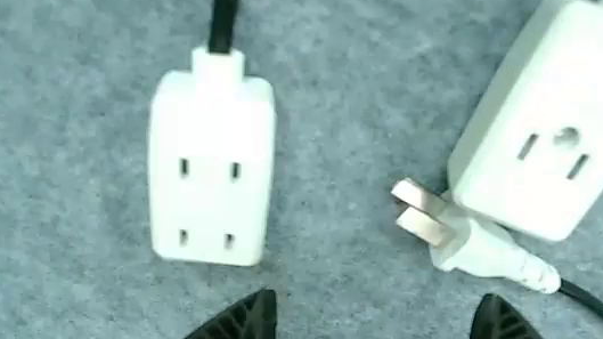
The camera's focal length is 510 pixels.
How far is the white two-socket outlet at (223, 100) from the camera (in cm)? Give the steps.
Real size ≈ 2.8 cm
Edge pixels: (153, 97), (274, 103)
Size in pixels = √((274 - 153)² + (103 - 97)²) = 121 px
Depth = focal length × real size / size in pixels = 510 × 2.8 / 121 = 11.8 cm
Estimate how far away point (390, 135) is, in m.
0.137
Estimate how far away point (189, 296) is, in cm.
17.8
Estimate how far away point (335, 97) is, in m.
0.133
